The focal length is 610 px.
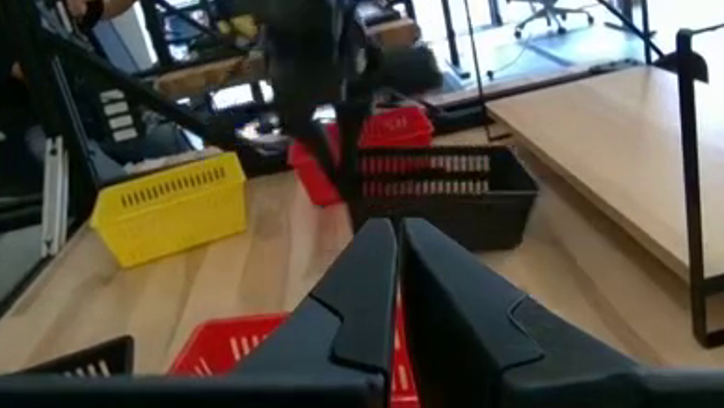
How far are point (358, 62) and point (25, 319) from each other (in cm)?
38.6

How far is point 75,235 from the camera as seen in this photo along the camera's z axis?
0.727 m

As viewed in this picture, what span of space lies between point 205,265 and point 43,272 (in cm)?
19.8

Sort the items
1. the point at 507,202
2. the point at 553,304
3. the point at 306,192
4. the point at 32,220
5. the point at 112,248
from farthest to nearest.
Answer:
the point at 32,220 > the point at 306,192 > the point at 112,248 > the point at 507,202 > the point at 553,304

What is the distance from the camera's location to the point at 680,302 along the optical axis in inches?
15.32

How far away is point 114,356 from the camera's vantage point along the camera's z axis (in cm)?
37.7

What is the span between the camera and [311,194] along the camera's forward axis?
64.8 cm

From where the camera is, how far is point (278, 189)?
73.2 centimetres

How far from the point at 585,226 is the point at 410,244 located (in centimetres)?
43.8

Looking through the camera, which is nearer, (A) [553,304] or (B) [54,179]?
(A) [553,304]

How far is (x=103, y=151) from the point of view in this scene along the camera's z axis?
0.855 m

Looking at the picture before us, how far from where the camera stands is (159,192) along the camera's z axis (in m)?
0.644

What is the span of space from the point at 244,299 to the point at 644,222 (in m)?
0.310

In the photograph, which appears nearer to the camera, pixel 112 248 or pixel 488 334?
pixel 488 334

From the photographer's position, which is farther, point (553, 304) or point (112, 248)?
point (112, 248)

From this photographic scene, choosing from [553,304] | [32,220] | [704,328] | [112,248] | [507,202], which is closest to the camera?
[704,328]

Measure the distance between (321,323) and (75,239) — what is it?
72.5 cm

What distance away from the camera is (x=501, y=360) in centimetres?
6.3

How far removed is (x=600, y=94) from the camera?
0.630 metres

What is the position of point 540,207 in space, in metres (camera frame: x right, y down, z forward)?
(0.159, 0.002, 0.544)

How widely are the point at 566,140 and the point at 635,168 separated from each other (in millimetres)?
84

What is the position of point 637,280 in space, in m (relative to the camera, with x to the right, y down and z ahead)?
(0.187, 0.051, 0.420)

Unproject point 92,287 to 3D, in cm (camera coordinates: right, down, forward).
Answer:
(-26.1, 8.0, 58.8)
